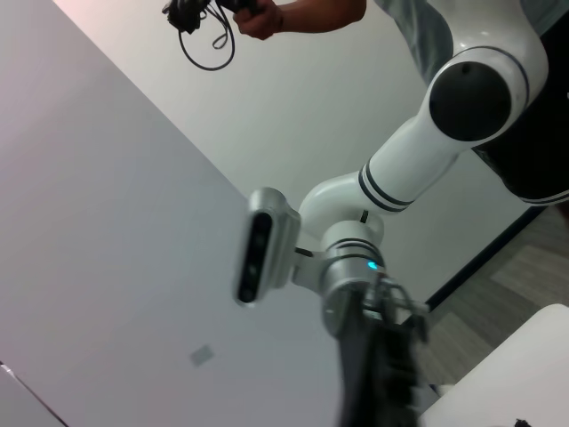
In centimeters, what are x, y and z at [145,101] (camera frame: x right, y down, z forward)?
(-19.4, -16.7, 79.3)

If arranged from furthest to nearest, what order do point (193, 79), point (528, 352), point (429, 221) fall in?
point (429, 221) → point (193, 79) → point (528, 352)

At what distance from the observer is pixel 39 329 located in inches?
30.20

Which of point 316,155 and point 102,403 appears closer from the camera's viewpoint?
point 102,403

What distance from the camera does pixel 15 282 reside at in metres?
0.768

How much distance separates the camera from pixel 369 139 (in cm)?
230.6

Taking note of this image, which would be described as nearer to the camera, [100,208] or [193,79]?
[100,208]

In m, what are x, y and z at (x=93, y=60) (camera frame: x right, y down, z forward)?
(-0.267, -0.225, 0.791)

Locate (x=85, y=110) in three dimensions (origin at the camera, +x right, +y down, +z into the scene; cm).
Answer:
(-27.7, -15.2, 78.5)

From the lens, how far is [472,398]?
0.710 metres

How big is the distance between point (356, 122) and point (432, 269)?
0.888 metres

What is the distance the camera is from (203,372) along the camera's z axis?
0.780m

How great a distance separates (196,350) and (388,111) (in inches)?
68.97

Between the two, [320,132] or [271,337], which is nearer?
[271,337]

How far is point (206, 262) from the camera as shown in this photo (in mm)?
787

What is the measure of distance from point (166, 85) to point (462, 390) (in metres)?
1.841

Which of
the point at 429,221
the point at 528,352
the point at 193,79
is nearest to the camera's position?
the point at 528,352

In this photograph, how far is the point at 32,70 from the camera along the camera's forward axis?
78.2 cm

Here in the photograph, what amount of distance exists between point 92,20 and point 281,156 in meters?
0.950

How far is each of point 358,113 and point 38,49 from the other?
65.89 inches

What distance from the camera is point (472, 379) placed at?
0.737m

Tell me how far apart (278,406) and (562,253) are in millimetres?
1974

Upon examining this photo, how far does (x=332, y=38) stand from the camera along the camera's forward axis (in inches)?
89.72
